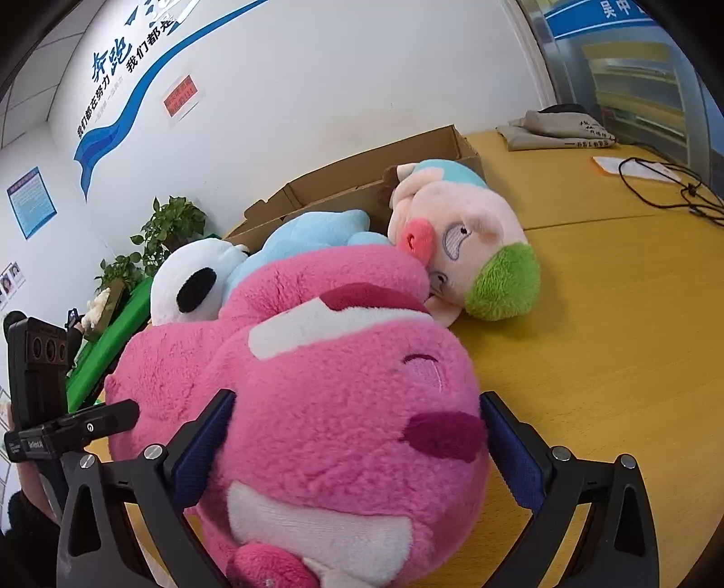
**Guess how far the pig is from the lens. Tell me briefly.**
Its depth is about 7 inches.

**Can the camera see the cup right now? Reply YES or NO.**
NO.

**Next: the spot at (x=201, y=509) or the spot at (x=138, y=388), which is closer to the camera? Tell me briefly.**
Going with the spot at (x=201, y=509).

